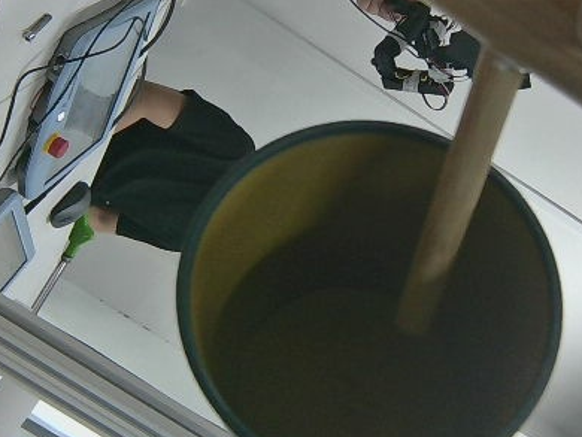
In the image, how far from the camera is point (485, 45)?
0.137 meters

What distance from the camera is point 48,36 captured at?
0.823 metres

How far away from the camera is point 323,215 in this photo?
0.191 m

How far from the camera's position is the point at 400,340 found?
0.210m

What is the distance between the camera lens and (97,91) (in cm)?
101.2

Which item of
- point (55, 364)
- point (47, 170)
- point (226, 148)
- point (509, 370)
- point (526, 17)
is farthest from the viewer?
point (226, 148)

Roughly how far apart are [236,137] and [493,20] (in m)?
1.666

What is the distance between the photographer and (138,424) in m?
0.607

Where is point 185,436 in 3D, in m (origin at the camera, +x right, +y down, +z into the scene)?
(-0.088, 0.184, 0.607)

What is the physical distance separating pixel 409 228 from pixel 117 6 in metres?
0.851

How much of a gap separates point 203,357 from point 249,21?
2446mm

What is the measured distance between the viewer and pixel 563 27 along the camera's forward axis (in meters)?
0.125

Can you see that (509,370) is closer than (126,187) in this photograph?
Yes

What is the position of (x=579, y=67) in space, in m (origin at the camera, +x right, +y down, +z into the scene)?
(0.055, -0.029, 0.129)

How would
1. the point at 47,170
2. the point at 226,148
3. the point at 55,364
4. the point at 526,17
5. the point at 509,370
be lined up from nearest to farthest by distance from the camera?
the point at 526,17
the point at 509,370
the point at 55,364
the point at 47,170
the point at 226,148

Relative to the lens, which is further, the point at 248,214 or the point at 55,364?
the point at 55,364

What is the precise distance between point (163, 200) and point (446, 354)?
5.525 ft

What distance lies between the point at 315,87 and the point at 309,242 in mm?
2403

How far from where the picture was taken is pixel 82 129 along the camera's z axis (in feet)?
3.469

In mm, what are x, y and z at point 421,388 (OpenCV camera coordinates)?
(37, 48, 200)

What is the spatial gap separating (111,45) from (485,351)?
33.68 inches

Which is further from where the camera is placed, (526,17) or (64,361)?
(64,361)

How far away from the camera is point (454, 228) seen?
6.30 inches
